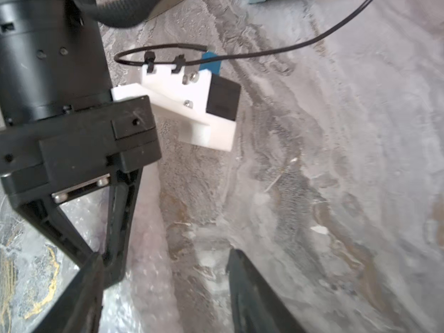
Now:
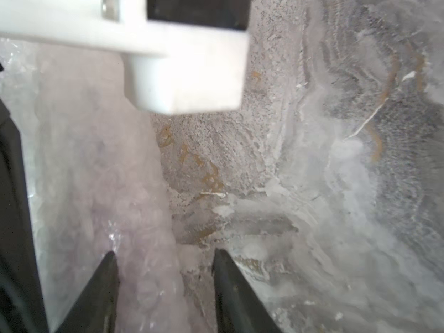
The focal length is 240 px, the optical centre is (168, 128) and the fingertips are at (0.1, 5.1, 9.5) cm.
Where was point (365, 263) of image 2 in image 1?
[269, 267]
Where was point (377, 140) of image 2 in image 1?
[277, 195]
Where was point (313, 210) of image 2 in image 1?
[242, 235]
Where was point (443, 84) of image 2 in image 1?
[309, 167]
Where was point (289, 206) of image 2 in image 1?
[229, 232]
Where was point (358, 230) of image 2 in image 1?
[266, 247]
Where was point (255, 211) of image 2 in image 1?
[208, 235]
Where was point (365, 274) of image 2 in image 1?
[269, 273]
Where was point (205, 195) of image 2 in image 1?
[178, 224]
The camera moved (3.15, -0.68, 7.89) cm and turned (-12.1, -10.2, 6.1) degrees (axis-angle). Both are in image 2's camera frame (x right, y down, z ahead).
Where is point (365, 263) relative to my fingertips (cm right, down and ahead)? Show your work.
Same point in image 1: (269, 267)
Lens distortion: small, but non-square pixels can throw off triangulation
Depth: about 11.2 cm
Right of the camera: about 9.3 cm
Down from the camera: about 5.9 cm
From the fingertips = (right, down, depth) - fingertips = (9.3, 5.9, 11.2) - (0.1, 5.1, 9.5) = (9.2, 0.8, 1.7) cm
Would closing now pinch that exact spot? no
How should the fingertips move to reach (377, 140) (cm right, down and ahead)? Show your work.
Same point in image 1: (277, 195)
Lens distortion: small
Without the rotation = (277, 195) rotated by (12.1, 10.2, -6.1) degrees = (333, 132)
Shift in x = 333 - 377 = -44 px
Pixels from centre = 333 - 168 = 165 px
Depth = (focal length * move right - pixels from centre * move ahead) / shift = (240 * 3.15 - 165 * 7.89) / (-44) = (756 - 1301.85) / (-44) = -545.85 / (-44) = 12.4 cm
Right of the camera = (x - centre x) * depth / focal length = (377 - 168) * 12.4 / 240 = 10.8 cm
Down from the camera = (y - centre y) * depth / focal length = (140 - 128) * 12.4 / 240 = 0.6 cm
From the fingertips = (right, down, depth) - fingertips = (10.8, 0.6, 12.4) - (0.1, 5.1, 9.5) = (10.7, -4.5, 2.9) cm
Would closing now pinch that exact spot? no
